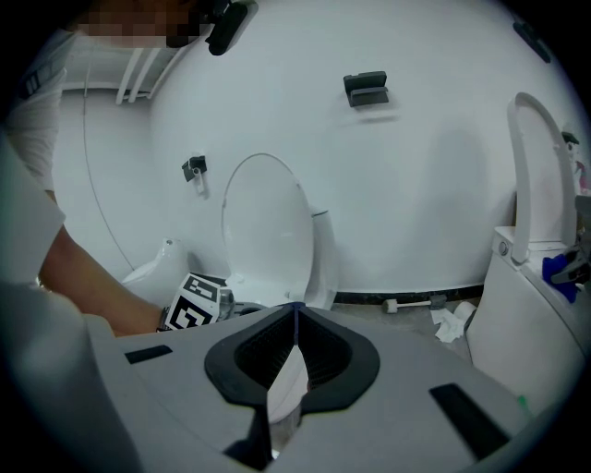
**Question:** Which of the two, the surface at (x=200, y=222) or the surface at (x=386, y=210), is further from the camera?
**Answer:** The surface at (x=200, y=222).

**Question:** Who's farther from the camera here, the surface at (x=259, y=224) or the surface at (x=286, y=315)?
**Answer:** The surface at (x=259, y=224).

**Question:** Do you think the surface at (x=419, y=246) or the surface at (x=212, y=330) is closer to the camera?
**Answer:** The surface at (x=212, y=330).

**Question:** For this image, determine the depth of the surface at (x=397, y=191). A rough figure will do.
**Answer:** 49 cm.

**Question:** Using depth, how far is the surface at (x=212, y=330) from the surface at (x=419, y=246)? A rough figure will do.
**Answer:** 77 cm.

